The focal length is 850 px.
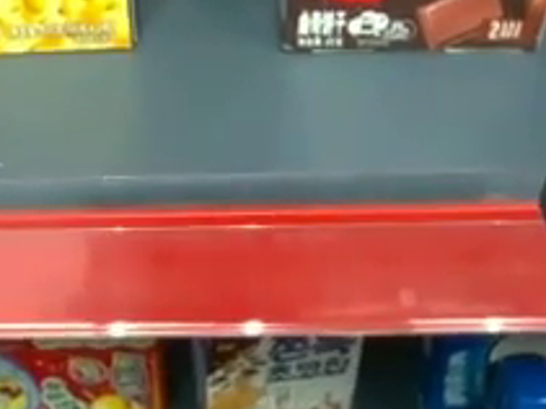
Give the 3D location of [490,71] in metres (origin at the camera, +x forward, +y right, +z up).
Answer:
(0.306, 0.073, 0.046)

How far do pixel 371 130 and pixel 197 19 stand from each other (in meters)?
0.09

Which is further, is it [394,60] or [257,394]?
[257,394]

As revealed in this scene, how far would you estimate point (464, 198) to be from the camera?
261 mm

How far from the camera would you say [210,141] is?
0.27 m

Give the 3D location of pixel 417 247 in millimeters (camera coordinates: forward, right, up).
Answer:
(258, 41, -13)

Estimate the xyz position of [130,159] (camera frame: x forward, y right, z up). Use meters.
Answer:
(0.265, -0.046, 0.014)

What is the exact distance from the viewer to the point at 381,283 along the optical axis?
10.28 inches

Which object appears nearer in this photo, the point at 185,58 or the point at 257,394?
the point at 185,58

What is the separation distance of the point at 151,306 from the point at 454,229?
0.306 ft

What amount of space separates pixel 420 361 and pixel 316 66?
429 mm

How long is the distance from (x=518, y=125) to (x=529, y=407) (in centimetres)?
30.0

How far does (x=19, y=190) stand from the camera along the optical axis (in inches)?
10.03

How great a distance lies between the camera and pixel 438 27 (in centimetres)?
30.7

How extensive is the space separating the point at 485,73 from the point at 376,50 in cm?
3.8

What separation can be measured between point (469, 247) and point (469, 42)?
8.8cm

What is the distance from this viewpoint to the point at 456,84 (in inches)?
11.83

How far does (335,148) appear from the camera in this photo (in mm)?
271

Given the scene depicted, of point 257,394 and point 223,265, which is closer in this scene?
point 223,265

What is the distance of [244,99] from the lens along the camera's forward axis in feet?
0.95

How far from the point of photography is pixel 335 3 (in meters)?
0.30
